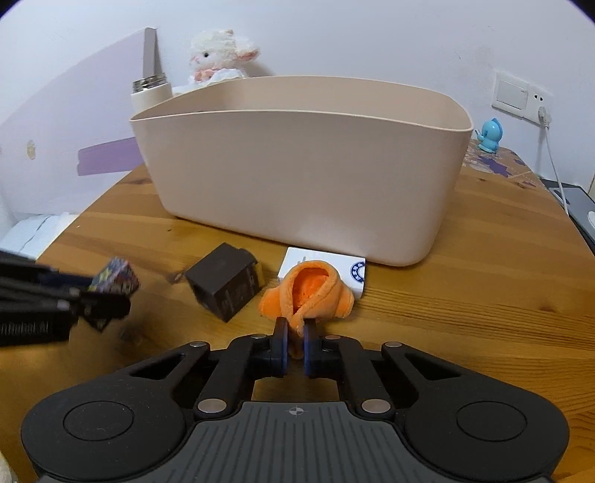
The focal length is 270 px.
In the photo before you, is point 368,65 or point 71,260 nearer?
point 71,260

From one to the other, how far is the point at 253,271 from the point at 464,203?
0.26 m

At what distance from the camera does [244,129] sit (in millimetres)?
160

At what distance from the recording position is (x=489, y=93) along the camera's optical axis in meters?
0.40

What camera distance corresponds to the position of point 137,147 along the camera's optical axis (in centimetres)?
58.5

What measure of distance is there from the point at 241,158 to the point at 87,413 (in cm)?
17.2

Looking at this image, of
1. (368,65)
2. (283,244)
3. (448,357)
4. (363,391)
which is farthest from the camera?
(368,65)

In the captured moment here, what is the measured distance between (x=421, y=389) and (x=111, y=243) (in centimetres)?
31.3

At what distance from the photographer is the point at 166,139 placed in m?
0.19

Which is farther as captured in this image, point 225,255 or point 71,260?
point 71,260

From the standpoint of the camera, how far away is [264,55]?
1.571 ft

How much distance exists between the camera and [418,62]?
1.352 ft

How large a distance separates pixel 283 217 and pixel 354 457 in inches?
7.13

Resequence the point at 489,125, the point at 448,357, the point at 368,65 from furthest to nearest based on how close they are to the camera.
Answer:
1. the point at 368,65
2. the point at 489,125
3. the point at 448,357

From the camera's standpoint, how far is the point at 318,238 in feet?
0.69

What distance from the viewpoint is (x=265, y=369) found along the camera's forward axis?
0.09 m

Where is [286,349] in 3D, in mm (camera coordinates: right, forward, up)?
(-3, 99, -32)

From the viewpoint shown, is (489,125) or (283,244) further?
(489,125)

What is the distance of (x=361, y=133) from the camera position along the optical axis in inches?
5.37

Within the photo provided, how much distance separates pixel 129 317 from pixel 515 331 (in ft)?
0.98

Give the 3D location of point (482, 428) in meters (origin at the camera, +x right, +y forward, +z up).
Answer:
(0.041, 0.042, -0.036)

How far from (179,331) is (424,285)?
184 millimetres

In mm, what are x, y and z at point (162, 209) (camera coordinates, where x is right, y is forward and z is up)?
(-158, 300, 62)
